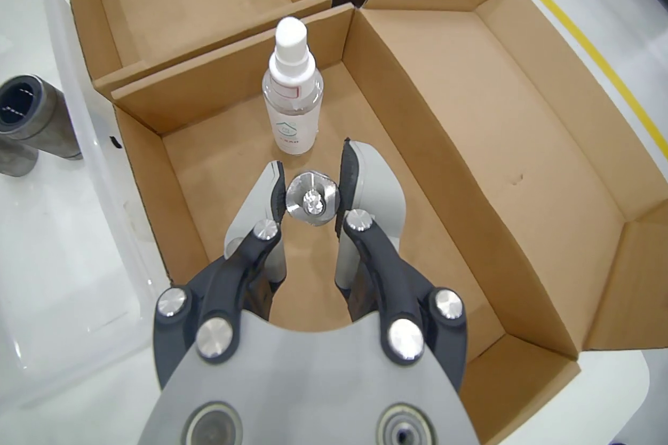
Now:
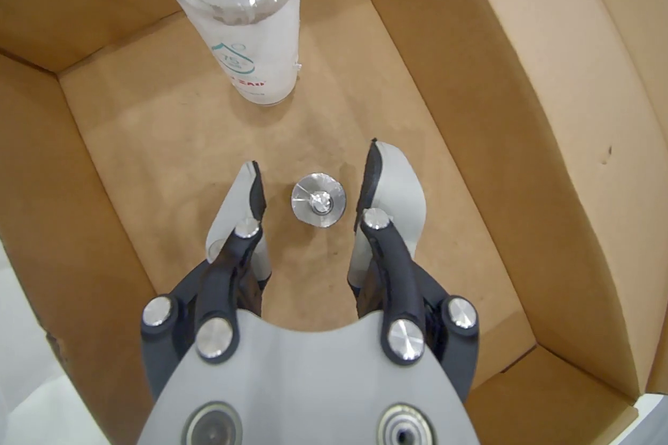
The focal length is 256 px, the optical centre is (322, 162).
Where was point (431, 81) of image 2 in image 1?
[401, 138]
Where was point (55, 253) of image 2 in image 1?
[172, 239]
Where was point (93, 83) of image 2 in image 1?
[185, 141]
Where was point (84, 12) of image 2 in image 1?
[191, 100]
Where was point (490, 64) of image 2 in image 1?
[429, 127]
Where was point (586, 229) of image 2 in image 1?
[500, 222]
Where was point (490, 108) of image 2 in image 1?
[434, 152]
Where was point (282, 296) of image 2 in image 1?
[305, 286]
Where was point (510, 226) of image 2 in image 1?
[464, 232]
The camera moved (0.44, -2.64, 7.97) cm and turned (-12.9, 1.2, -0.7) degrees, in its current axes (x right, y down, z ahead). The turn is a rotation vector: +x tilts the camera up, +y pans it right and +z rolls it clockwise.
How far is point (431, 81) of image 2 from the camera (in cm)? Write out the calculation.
Same point in image 1: (401, 138)
Lens distortion: small
With the camera's turn undone = (401, 138) rotated by (12.9, -1.2, 0.7) degrees = (399, 79)
Disparity in x = 399 − 431 = -32 px
Pixels from centre = 399 − 322 = 77 px
Depth = (focal length × move right − pixels from centre × move ahead) / disparity = (256 × 0.44 − 77 × 7.97) / (-32) = (112.64 − 613.69) / (-32) = -501.05 / (-32) = 15.7 cm
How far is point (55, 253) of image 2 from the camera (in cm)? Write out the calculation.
Same point in image 1: (172, 239)
Lens distortion: too large to triangulate
Depth by eye ≈ 10.0 cm
